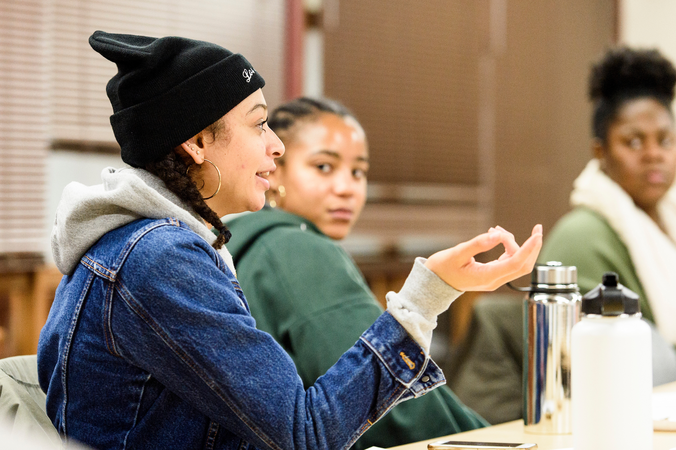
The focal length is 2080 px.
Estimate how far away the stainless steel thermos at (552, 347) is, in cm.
280.1
